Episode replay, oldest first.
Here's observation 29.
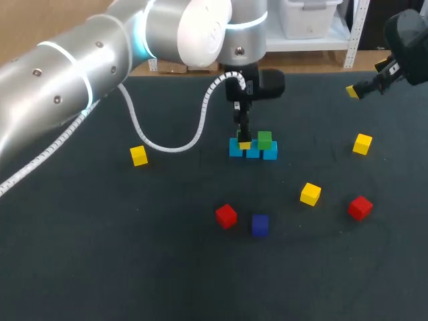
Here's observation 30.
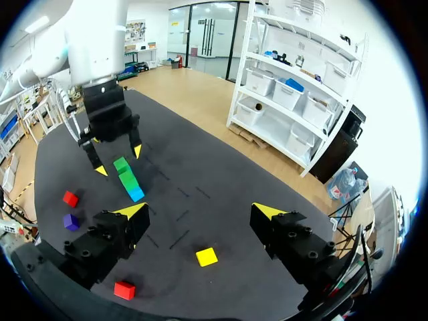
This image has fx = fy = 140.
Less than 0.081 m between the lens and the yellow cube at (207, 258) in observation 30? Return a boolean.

false

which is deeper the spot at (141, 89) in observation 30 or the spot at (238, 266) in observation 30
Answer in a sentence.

The spot at (141, 89) in observation 30 lies farther out.

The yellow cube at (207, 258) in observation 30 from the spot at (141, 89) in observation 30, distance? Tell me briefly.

About 3.013 m apart.

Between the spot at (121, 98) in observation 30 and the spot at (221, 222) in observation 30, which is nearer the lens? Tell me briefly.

Closer: the spot at (121, 98) in observation 30

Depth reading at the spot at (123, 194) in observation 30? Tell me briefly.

0.294 m, roughly.

